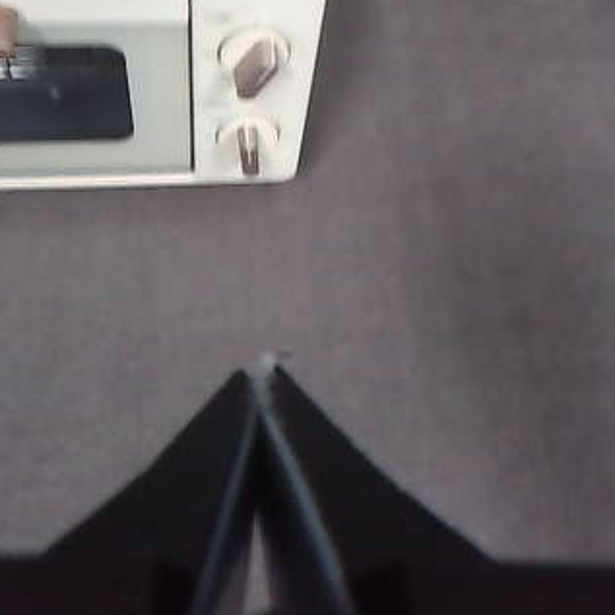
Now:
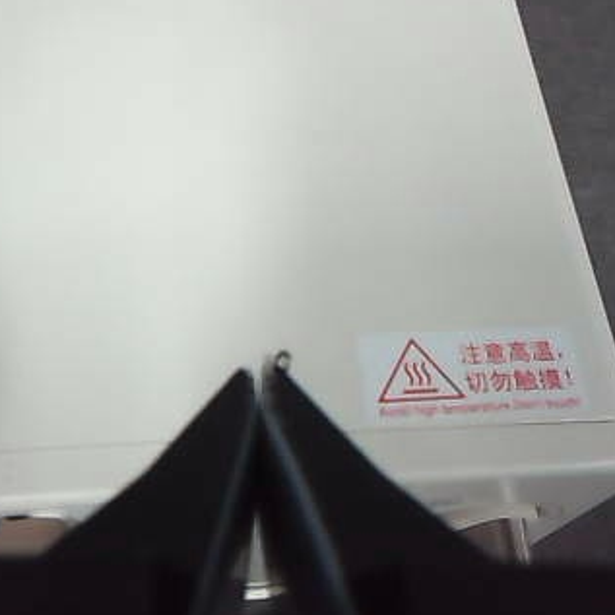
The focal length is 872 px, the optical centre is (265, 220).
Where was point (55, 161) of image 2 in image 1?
out of view
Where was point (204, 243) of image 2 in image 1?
out of view
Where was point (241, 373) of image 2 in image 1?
on the gripper
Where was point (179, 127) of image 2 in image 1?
out of view
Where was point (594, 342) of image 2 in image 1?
out of view
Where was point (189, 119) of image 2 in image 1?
out of view
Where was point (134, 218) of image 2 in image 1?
out of view
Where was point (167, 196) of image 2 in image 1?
out of view
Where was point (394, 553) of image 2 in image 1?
on the gripper
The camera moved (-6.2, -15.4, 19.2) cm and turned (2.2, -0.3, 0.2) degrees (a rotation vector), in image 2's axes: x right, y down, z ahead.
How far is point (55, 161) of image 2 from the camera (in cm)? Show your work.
Match in image 1: out of view, so can't triangulate
Depth: about 24.7 cm
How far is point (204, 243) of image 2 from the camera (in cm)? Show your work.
Match in image 1: out of view, so can't triangulate
Depth: about 23.6 cm
